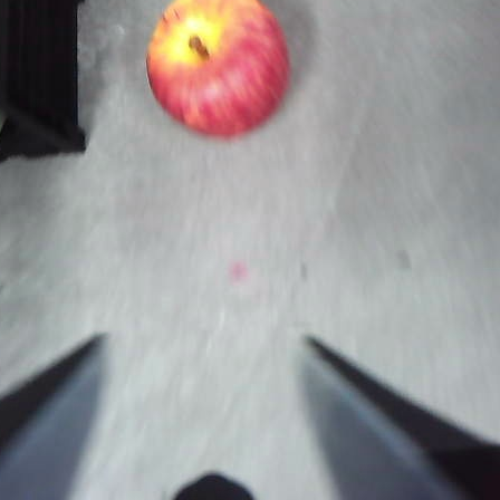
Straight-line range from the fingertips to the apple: 16 cm.
